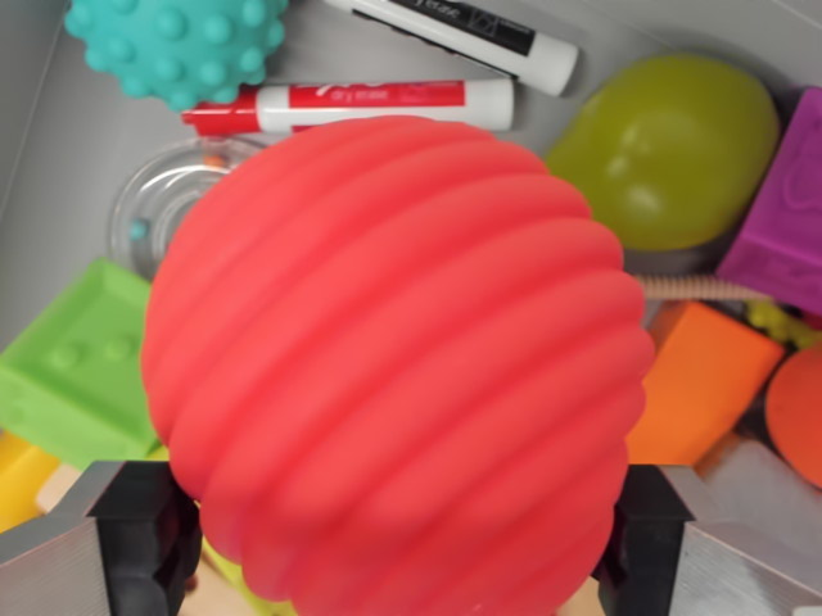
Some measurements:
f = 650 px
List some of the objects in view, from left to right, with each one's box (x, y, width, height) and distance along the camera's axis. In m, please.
1. green toy block: [0, 259, 157, 211]; 0.211 m
2. yellow toy block: [0, 432, 59, 101]; 0.256 m
3. teal bumpy ball: [66, 0, 222, 110]; 0.196 m
4. red dry erase marker: [182, 78, 332, 58]; 0.239 m
5. orange block: [628, 302, 157, 164]; 0.261 m
6. purple toy block: [718, 89, 104, 224]; 0.208 m

